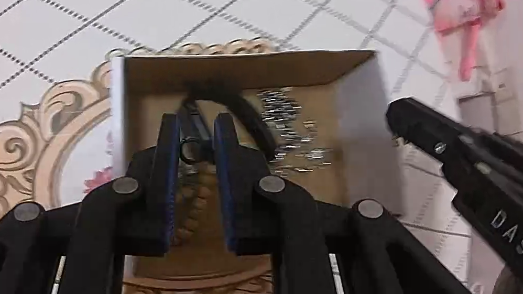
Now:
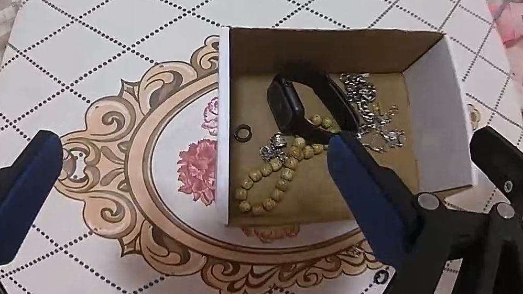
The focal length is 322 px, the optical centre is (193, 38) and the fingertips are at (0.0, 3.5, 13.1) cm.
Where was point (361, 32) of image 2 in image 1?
[277, 56]
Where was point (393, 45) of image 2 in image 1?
[317, 62]
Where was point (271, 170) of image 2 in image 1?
[182, 198]
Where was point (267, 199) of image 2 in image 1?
[181, 229]
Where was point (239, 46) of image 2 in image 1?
[137, 72]
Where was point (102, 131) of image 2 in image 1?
[6, 160]
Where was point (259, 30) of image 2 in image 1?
[156, 58]
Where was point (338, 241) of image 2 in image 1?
[260, 264]
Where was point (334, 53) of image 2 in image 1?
[249, 71]
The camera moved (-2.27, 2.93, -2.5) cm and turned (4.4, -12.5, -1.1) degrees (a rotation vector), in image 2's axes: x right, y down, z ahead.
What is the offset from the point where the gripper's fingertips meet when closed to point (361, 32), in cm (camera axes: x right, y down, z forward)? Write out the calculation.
Same point in image 1: (277, 56)
Lens distortion: large, but it has little effect on this depth
With the camera's turn undone = (277, 56) rotated by (-4.4, 12.5, 1.1) degrees = (358, 86)
Disparity in y = 86 - 32 = 54 px
Pixels from centre = 86 - 38 = 48 px
Depth = (focal length × move down - pixels from centre × move ahead) / disparity = (322 × 2.93 - 48 × (-2.5)) / 54 = (943.46 - (-120)) / 54 = 1063.46 / 54 = 19.7 cm
Right of the camera ≈ 11.5 cm
Down from the camera ≈ -0.4 cm
From the fingertips = (right, down, depth) - fingertips = (11.5, -0.4, 19.7) - (0.0, 3.5, 13.1) = (11.5, -3.9, 6.6) cm
Between the fingers? no
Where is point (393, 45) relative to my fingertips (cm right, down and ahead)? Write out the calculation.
Same point in image 1: (317, 62)
Lens distortion: large, but it has little effect on this depth
With the camera's turn undone = (317, 62) rotated by (-4.4, 12.5, 1.1) degrees = (408, 95)
Disparity in y = 95 - 45 = 50 px
Pixels from centre = 95 - 38 = 57 px
Depth = (focal length × move down - pixels from centre × move ahead) / disparity = (322 × 2.93 - 57 × (-2.5)) / 50 = (943.46 - (-142.5)) / 50 = 1085.96 / 50 = 21.7 cm
Right of the camera ≈ 15.7 cm
Down from the camera ≈ 0.5 cm
From the fingertips = (right, down, depth) - fingertips = (15.7, 0.5, 21.7) - (0.0, 3.5, 13.1) = (15.7, -3.0, 8.6) cm
Between the fingers? no
